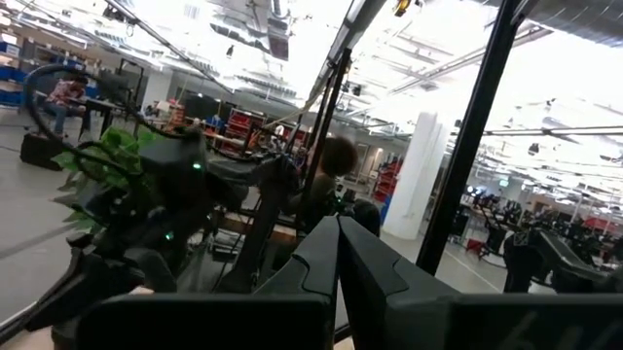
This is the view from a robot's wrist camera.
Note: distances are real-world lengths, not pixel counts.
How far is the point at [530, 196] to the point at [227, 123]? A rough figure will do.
527 centimetres
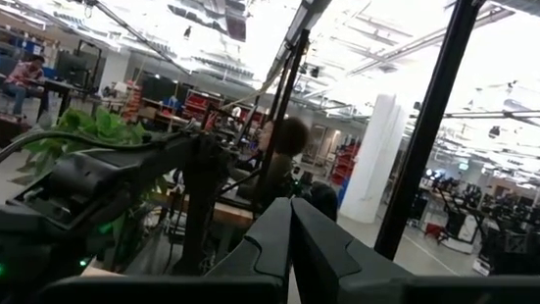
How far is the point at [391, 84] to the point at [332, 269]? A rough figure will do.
572 centimetres
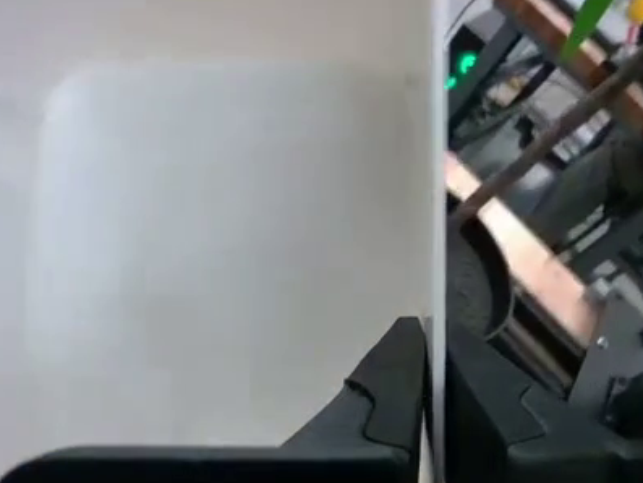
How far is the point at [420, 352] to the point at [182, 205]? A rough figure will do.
12 centimetres
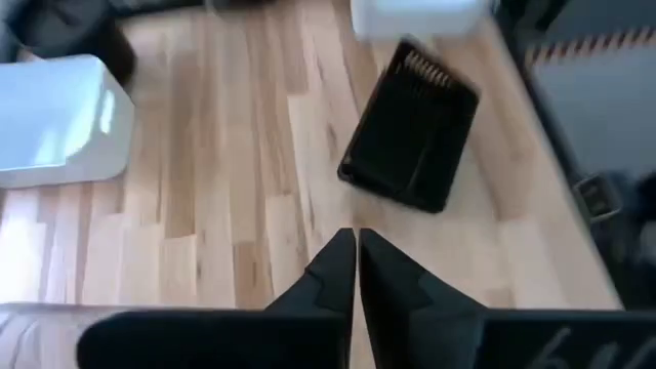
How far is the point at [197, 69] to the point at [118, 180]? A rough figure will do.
20 centimetres
